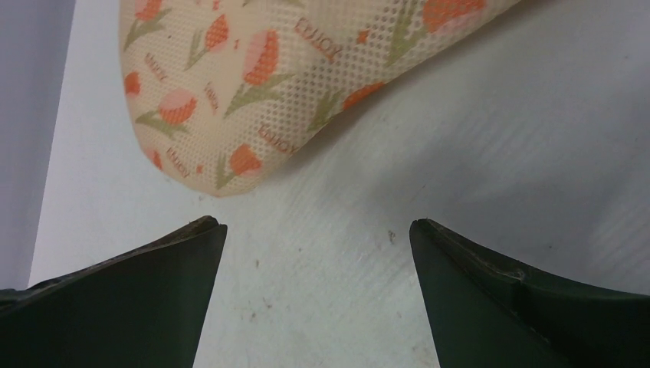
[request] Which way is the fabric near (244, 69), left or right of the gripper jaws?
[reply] Left.
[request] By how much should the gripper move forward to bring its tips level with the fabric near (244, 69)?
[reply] 6.0 centimetres.
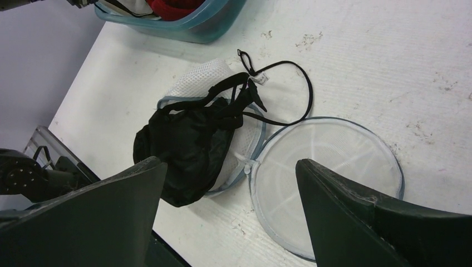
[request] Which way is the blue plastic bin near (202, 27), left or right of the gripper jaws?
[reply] Left.
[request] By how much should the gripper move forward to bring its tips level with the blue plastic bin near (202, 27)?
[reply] 28.8 centimetres.
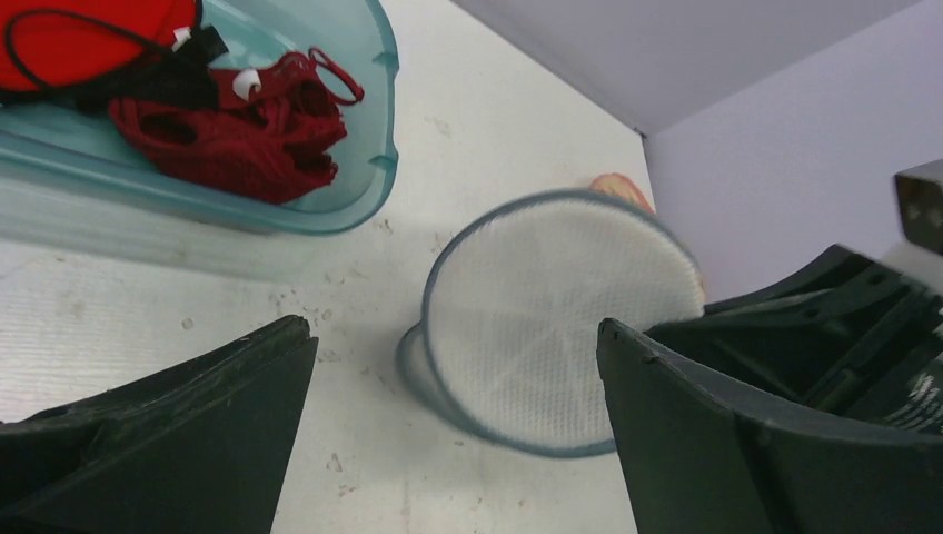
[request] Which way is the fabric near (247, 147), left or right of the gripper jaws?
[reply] Left.
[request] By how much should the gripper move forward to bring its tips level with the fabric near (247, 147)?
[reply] 14.5 centimetres.
